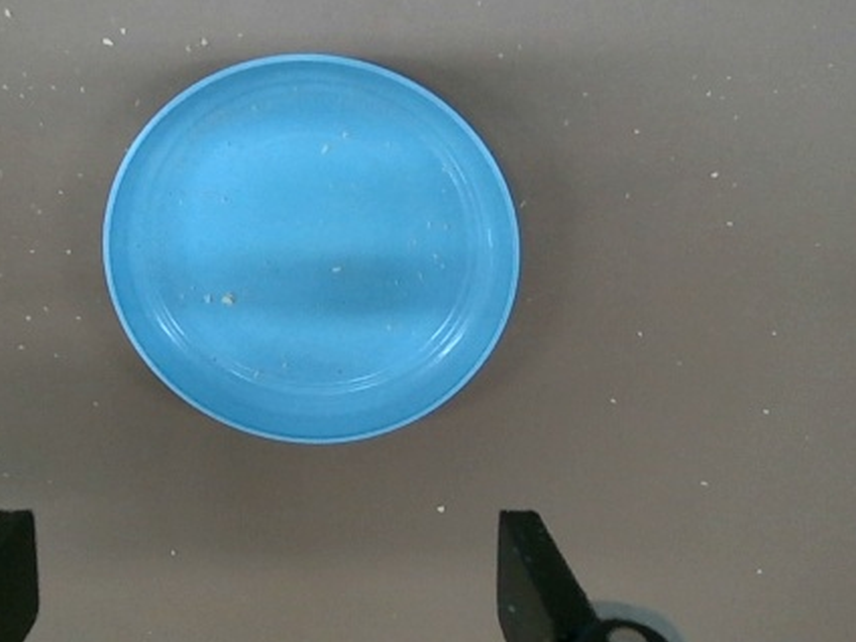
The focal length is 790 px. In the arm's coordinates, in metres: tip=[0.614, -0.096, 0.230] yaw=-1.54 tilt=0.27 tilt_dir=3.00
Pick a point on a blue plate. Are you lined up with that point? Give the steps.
Blue plate: pixel (309, 233)
Where the gripper would land: (319, 193)
Offset right in the image ≈ -0.006 m
Offset up in the image ≈ -0.021 m
Image right, in the arm's axes = (cos(yaw), sin(yaw)) = (cos(-1.54), sin(-1.54)) = (0.031, -1.000)
Image up, in the arm's axes = (-sin(yaw), cos(yaw)) = (1.000, 0.031)
Move = offset right * image right + offset up * image up = -0.006 * (0.031, -1.000) + (-0.021) * (1.000, 0.031) = (-0.021, 0.005) m
Goal = tip + move = (0.614, -0.096) + (-0.021, 0.005) = (0.593, -0.091) m
Length of the move = sqrt((-0.021)^2 + 0.005^2) = 0.022 m
Lined up (within 0.02 m)? 0.022 >= 0.02, so no
